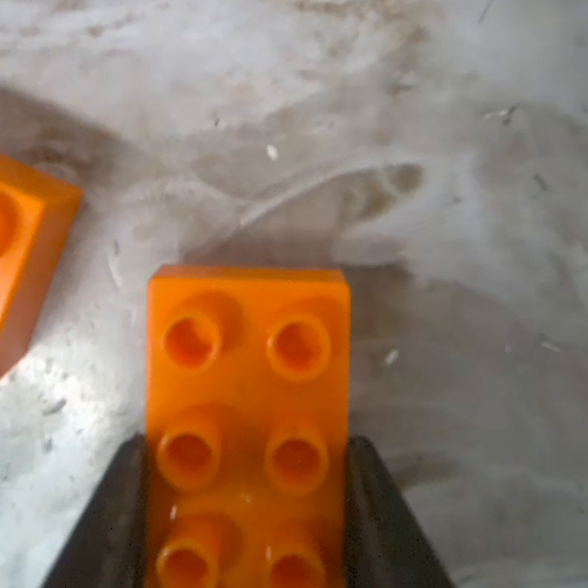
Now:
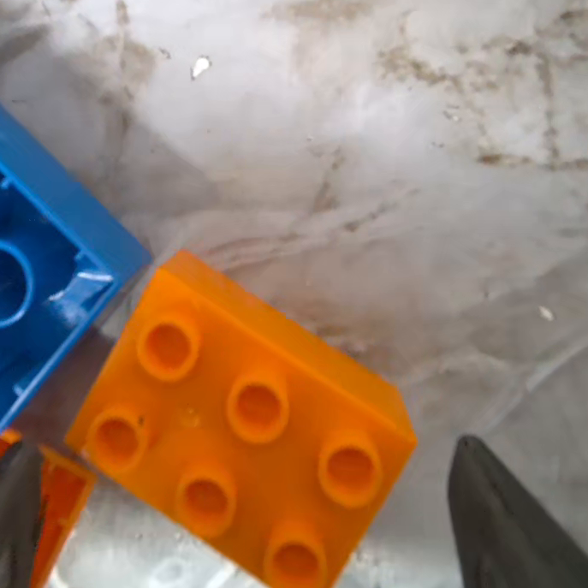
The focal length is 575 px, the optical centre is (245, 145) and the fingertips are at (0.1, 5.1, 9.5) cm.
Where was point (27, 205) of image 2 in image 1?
out of view
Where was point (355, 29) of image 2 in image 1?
out of view
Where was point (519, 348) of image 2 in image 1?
[240, 183]
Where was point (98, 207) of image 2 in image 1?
out of view
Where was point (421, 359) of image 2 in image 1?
[142, 178]
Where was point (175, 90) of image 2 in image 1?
out of view
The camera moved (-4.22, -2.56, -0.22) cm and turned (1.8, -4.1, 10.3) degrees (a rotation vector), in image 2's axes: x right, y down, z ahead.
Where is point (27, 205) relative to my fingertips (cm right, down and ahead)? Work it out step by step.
Same point in image 1: out of view, so can't triangulate
Estimated depth: about 10.3 cm
Right of the camera = (x - centre x) * depth / focal length = (27 - 245) * 10.3 / 575 = -3.9 cm
Down from the camera = (y - centre y) * depth / focal length = (205 - 145) * 10.3 / 575 = 1.1 cm
From the fingertips = (right, down, depth) - fingertips = (-3.9, 1.1, 10.3) - (0.1, 5.1, 9.5) = (-4.0, -4.0, 0.8) cm
If I closed now, would that point be between the fingertips? no
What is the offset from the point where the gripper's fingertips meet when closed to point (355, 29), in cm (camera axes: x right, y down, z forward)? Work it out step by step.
Same point in image 1: out of view, so can't triangulate
Estimated depth: about 10.7 cm
Right of the camera: about 2.0 cm
Down from the camera: about -2.0 cm
From the fingertips = (right, down, depth) - fingertips = (2.0, -2.0, 10.7) - (0.1, 5.1, 9.5) = (1.9, -7.1, 1.2) cm
If I closed now, would that point be between the fingertips? no
